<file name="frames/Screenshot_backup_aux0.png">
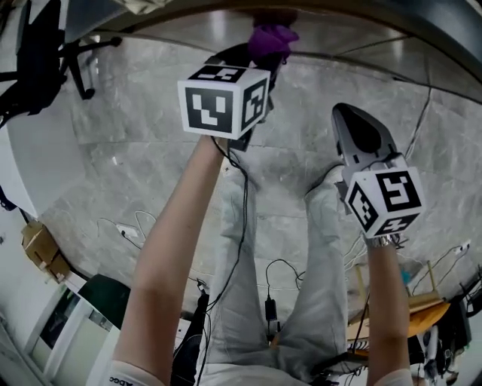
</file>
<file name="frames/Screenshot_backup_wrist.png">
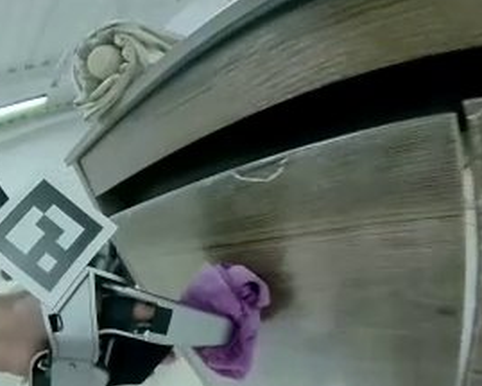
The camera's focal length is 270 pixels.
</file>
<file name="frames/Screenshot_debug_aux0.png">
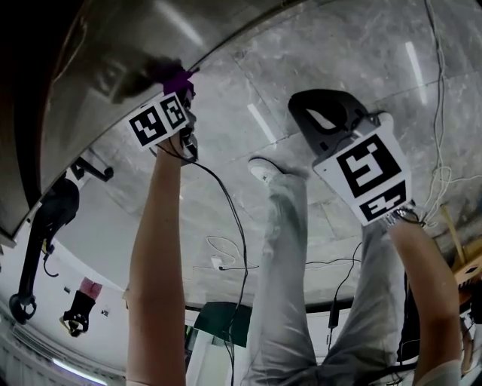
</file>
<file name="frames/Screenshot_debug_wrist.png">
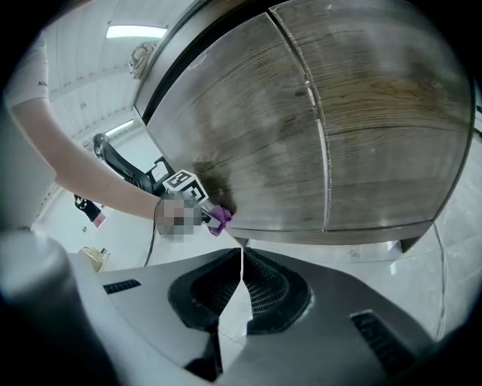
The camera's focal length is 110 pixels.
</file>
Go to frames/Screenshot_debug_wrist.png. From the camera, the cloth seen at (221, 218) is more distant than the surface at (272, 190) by 4.3 inches.
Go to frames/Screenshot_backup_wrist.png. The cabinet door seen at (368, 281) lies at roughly 6.9 inches from the camera.
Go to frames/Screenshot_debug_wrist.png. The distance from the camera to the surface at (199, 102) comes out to 6.5 inches.
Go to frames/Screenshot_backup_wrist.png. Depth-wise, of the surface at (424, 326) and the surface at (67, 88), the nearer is the surface at (424, 326).
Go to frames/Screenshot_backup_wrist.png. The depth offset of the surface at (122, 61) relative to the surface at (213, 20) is 2.2 inches.
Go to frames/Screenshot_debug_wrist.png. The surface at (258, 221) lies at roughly 13.6 inches from the camera.
